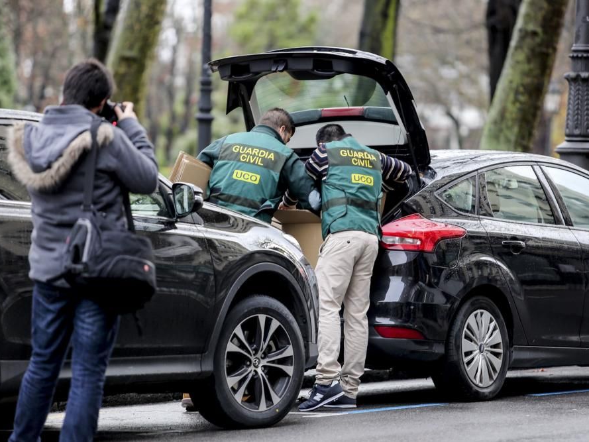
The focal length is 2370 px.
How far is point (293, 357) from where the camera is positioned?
543 inches

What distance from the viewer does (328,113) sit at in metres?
17.4

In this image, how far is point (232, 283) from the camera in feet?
43.6

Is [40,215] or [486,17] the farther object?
[486,17]

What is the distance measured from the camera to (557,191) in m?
17.2

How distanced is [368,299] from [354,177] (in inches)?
31.5

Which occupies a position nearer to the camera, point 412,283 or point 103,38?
point 412,283

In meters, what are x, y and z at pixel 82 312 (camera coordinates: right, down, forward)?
(-0.90, 0.39, 10.07)

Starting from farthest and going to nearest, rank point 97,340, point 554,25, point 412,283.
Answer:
point 554,25
point 412,283
point 97,340

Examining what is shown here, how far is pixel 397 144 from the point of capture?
16685 mm

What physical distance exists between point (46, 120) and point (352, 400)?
5722 millimetres

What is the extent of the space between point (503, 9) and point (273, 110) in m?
24.6

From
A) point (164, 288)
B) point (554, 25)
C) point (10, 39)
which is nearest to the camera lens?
point (164, 288)

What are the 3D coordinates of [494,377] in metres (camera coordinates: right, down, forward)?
(1.35, 1.05, 15.98)

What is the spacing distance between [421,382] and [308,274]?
16.7 ft

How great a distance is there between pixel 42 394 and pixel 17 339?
876mm

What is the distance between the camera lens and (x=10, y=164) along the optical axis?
11.0 metres

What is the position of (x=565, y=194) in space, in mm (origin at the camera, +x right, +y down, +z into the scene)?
(1989, -195, 17384)

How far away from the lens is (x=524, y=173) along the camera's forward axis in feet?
55.6

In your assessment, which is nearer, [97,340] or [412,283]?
[97,340]

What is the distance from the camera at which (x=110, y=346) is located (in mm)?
10253

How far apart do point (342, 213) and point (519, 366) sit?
1.93m

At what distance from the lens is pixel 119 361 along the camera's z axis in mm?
12066
